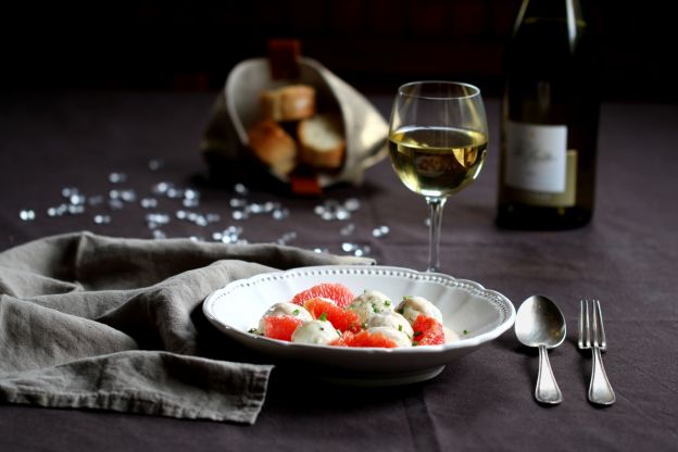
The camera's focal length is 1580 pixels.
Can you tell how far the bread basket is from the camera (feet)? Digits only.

6.1

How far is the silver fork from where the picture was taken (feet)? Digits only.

4.0

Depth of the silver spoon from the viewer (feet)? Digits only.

4.0

